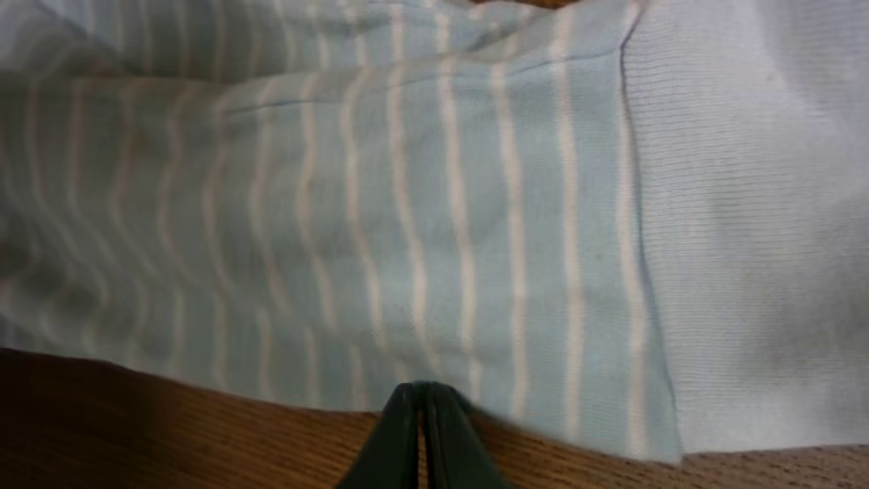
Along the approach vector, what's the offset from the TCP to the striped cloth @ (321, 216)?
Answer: approximately 22 millimetres
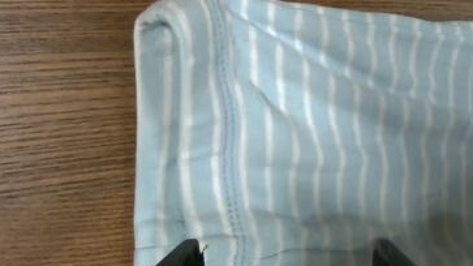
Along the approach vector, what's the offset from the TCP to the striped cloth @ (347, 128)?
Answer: approximately 84 millimetres
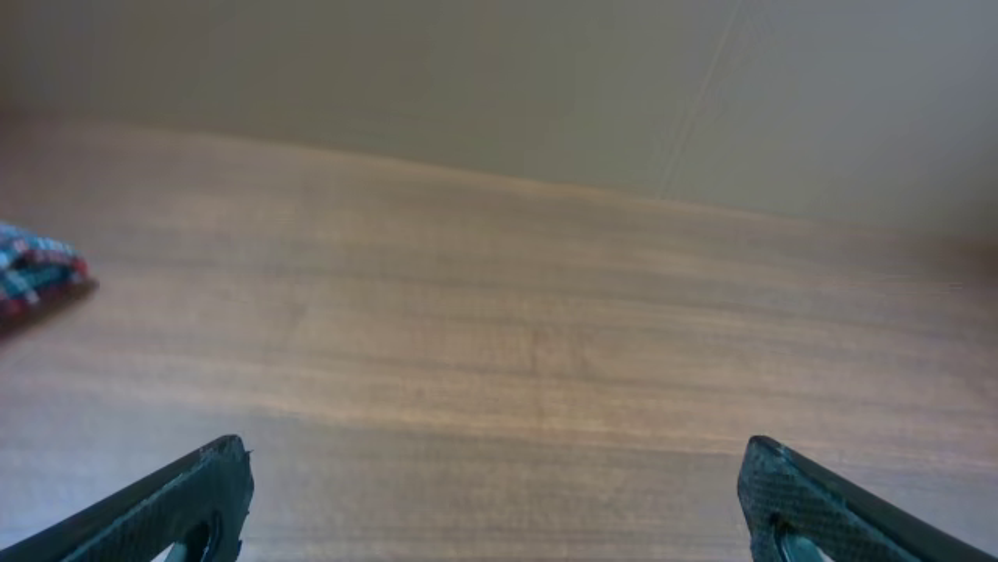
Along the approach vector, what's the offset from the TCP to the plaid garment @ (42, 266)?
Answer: approximately 210 millimetres
